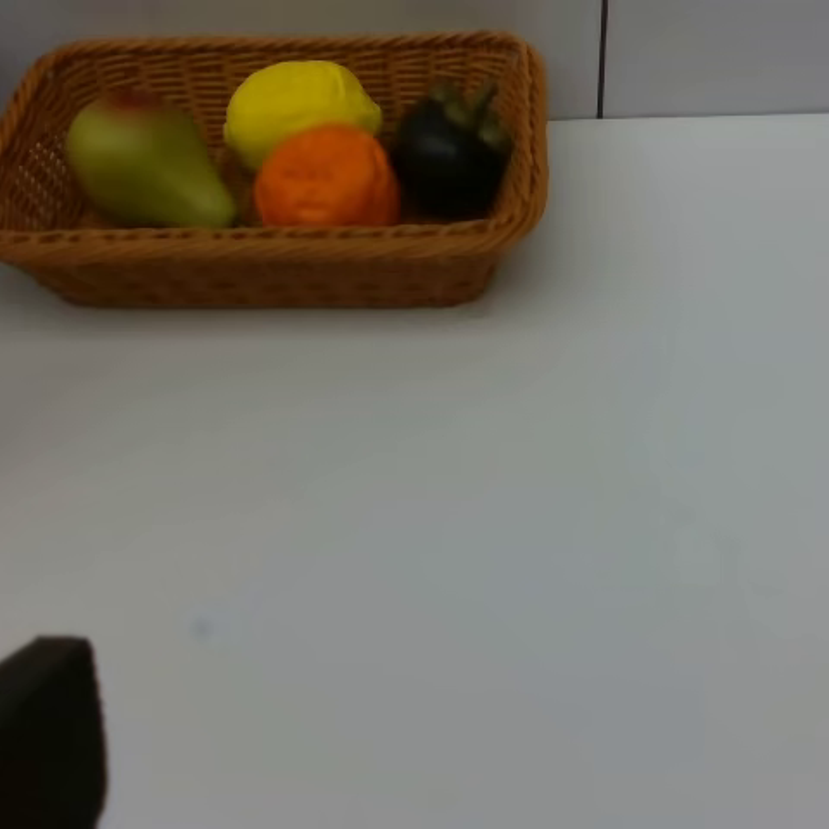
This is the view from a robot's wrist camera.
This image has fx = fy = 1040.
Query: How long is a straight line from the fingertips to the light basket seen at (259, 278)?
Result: 430 millimeters
